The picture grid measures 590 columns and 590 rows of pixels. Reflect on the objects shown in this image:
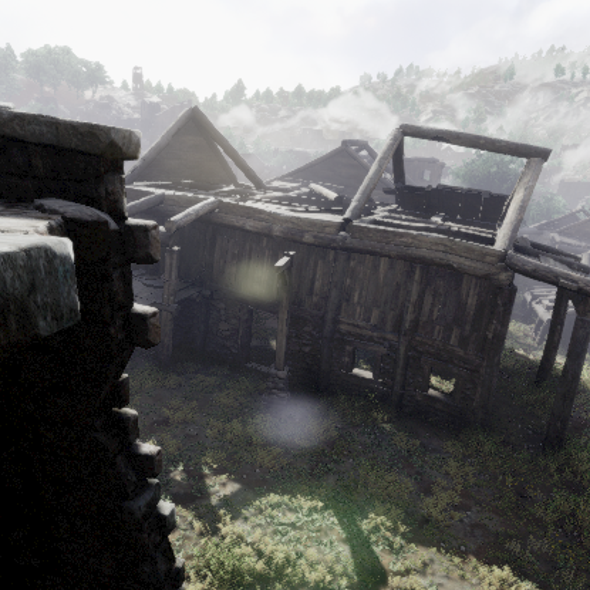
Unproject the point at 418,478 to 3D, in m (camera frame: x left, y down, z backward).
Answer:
(-3.10, 4.63, -11.17)

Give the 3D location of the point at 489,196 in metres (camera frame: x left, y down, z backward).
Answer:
(-7.74, -3.81, -19.12)

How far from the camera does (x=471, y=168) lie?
55.7 metres

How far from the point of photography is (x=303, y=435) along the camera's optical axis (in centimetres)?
1236

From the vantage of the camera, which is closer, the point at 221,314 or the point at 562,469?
the point at 562,469

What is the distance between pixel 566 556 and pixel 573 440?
466 centimetres

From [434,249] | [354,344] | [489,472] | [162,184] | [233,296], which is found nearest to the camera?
[489,472]

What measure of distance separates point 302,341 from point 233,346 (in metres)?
2.74

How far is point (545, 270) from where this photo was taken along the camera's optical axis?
1228cm

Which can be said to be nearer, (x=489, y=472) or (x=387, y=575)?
(x=387, y=575)

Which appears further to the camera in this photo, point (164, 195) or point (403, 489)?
point (164, 195)

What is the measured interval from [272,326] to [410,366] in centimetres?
837

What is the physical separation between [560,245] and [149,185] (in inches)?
1616

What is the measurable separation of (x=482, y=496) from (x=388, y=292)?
6156 millimetres

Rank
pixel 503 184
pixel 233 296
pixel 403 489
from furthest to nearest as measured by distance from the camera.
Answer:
pixel 503 184
pixel 233 296
pixel 403 489

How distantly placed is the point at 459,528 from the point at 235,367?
9.29 m

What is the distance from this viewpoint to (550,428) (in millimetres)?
12874

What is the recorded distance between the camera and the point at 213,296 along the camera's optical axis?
16546mm

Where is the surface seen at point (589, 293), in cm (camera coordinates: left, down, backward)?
(-745, 3, -1201)

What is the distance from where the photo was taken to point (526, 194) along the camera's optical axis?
14604mm

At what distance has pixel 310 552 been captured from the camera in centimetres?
844

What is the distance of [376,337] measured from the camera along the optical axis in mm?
14468

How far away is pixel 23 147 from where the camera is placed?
3.91m
